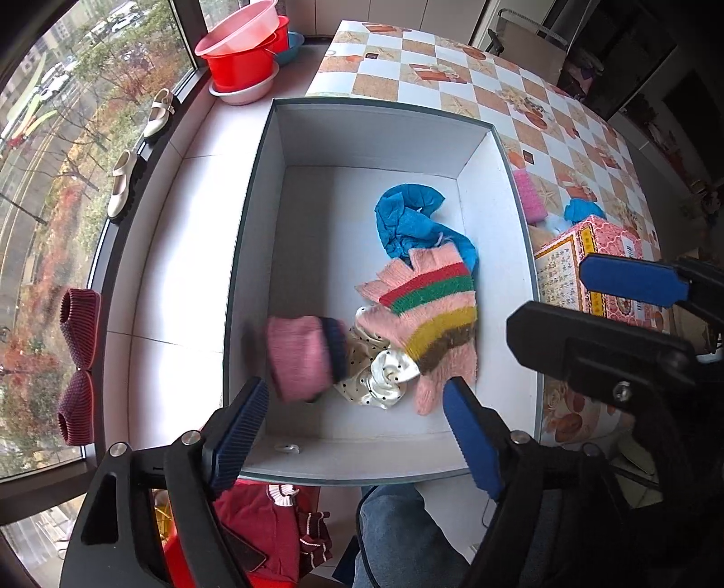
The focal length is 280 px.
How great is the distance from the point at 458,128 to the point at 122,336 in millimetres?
1025

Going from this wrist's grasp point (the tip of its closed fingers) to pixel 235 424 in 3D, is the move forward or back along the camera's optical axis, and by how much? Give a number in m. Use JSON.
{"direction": "back", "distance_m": 0.052}

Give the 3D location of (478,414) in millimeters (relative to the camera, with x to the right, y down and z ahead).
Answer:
(42, 36, 83)

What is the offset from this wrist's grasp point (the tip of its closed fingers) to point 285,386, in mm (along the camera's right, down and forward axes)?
(-50, 21, 61)

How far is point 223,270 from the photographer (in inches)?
31.63

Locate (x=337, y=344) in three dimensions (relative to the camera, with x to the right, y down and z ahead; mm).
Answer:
(-12, 25, 193)

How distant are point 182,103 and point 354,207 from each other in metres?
1.090

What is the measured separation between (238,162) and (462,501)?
57.63 inches

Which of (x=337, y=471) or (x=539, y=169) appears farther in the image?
(x=539, y=169)

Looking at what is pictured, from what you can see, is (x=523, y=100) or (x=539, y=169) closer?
(x=539, y=169)

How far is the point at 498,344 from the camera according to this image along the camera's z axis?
0.212 m

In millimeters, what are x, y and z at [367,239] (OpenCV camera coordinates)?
(12, -66, 261)

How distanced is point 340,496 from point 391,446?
689mm

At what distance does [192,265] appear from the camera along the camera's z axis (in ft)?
2.617

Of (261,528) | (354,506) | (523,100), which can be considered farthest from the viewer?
(354,506)

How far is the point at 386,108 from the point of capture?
0.629 feet

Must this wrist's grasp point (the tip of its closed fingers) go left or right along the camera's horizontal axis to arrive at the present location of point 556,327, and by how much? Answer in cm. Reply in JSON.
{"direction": "right", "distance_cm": 5.0}

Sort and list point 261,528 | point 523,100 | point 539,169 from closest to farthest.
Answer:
point 539,169 → point 523,100 → point 261,528

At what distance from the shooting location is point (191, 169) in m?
0.860

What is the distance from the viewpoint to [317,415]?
0.226 m

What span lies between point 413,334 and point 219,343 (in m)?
0.736

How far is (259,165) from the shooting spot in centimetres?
17.0

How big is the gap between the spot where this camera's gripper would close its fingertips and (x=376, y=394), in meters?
0.095

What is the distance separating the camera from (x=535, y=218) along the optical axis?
269 millimetres

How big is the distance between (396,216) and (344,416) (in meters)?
0.182

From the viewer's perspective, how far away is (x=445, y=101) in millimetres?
316

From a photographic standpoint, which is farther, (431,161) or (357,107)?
(431,161)
